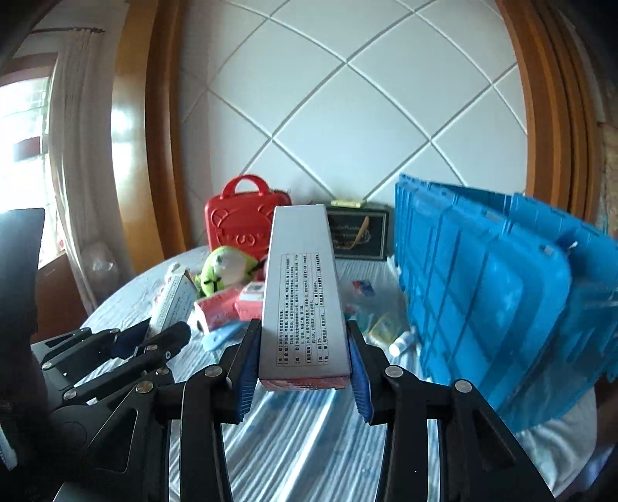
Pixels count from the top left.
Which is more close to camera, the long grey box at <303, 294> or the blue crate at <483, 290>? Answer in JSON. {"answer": "long grey box"}
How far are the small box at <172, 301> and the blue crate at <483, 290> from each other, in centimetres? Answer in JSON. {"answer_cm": 23.7}
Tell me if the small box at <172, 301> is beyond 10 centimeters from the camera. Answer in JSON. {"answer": true}
